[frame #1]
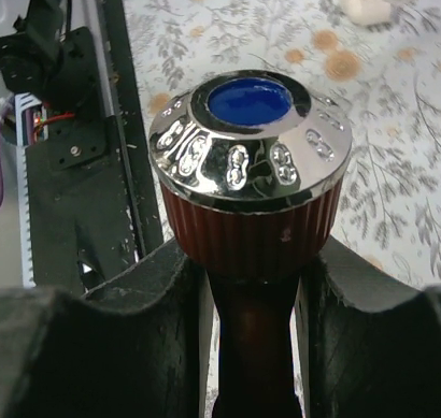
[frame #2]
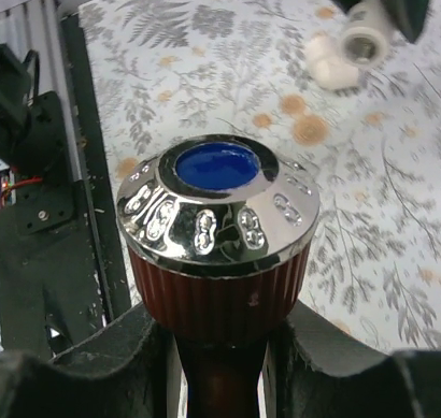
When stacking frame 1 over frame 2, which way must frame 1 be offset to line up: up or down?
down
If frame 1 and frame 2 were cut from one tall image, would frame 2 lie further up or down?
up
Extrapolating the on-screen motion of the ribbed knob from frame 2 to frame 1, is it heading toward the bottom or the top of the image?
the top
